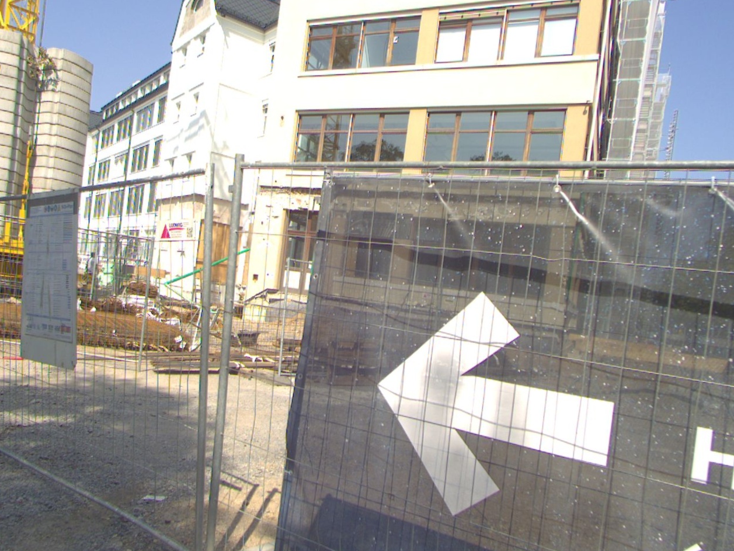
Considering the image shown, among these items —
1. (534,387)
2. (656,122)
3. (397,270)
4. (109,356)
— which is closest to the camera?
(656,122)

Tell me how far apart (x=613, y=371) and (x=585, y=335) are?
15cm

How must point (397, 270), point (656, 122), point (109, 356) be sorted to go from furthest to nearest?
point (109, 356), point (397, 270), point (656, 122)

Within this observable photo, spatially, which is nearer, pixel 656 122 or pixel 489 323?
pixel 656 122

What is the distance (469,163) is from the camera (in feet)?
6.80

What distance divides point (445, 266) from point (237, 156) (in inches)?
39.0

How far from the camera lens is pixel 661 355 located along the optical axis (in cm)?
201

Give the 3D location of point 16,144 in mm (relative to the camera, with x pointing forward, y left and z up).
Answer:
(14225, 9033, 3253)

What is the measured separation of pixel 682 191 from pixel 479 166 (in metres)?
0.66

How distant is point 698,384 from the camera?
1920mm

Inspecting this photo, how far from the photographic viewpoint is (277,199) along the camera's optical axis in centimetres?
2549

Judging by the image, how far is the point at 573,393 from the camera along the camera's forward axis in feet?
6.91

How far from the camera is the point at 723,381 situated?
6.22 feet

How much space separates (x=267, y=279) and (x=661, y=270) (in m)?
23.8

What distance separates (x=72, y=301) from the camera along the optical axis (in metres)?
3.36

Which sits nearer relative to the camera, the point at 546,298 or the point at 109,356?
the point at 546,298

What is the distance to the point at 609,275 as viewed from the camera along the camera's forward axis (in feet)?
6.76

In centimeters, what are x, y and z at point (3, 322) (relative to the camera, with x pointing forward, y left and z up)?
(932, 623, -77)

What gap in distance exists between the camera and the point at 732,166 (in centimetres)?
173

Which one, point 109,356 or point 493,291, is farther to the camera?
point 109,356

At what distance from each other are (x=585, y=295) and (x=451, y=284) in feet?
1.59

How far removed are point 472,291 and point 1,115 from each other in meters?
15.6

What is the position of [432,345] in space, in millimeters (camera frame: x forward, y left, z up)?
(2316, -255, -270)
